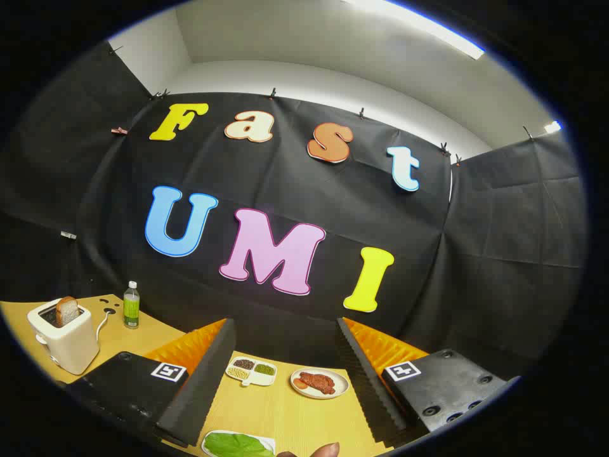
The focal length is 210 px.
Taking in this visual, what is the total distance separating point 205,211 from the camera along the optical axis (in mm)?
766

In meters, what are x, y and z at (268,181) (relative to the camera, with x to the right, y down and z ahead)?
(-0.144, -0.219, 0.821)

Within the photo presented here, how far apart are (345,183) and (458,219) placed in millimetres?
630

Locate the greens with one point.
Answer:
(236, 445)

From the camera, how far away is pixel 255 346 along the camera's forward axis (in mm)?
678

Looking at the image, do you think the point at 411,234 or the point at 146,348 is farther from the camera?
the point at 411,234

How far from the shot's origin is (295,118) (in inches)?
35.33

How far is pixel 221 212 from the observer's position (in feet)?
2.540

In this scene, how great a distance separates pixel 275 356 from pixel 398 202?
3.034 ft

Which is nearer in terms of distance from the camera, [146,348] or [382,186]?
[146,348]

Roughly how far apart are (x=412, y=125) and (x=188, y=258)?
1.517 meters

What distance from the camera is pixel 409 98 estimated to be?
117.4cm

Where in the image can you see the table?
(284, 412)

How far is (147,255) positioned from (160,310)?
279mm

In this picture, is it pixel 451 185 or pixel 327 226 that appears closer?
pixel 327 226

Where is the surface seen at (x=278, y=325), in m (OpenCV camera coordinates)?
(-0.093, 0.421, 0.708)

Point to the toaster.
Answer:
(65, 336)

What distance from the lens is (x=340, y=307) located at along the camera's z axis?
75.5cm

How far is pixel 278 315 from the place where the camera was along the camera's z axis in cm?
71.6

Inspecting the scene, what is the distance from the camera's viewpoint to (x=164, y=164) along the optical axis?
78.9 cm
